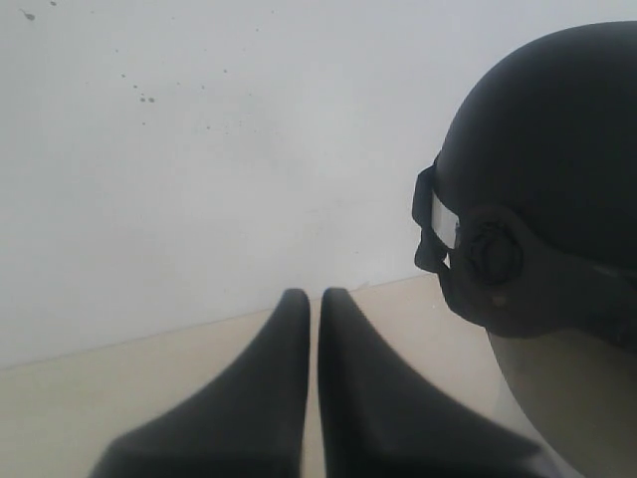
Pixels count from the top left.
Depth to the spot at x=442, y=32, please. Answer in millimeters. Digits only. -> 681
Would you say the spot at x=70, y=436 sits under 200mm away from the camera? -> no
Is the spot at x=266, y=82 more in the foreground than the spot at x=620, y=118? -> no
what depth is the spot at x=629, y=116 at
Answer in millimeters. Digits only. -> 197
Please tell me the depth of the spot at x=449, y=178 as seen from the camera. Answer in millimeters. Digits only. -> 266
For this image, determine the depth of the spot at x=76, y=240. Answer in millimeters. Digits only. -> 615
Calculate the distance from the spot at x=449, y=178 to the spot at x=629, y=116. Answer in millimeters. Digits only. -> 89
